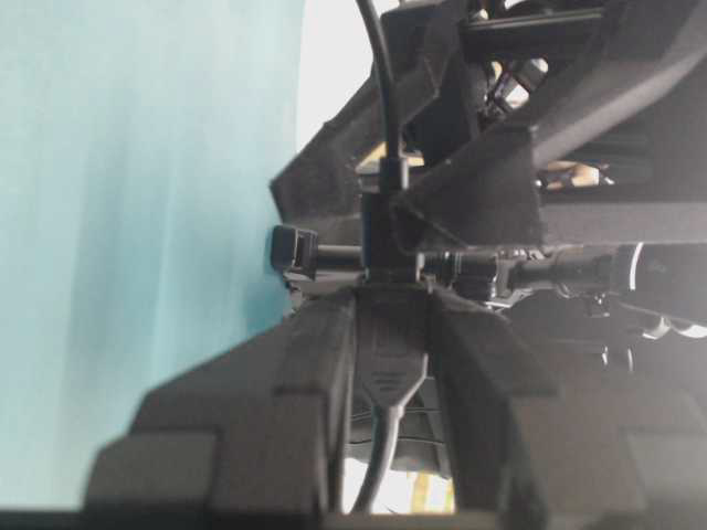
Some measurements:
Of the two, point 661,438 and point 56,60, which is closest to the camera?
Point 661,438.
How far is point 252,168 from where the picture was taken?
19.7 inches.
Can you estimate how far point 252,168 is from point 408,297?
14.2 inches.
Guess how far point 451,274 is from the lens.
21.9 inches.
Using depth, how far is point 122,513 from point 56,60?
11.3 inches.
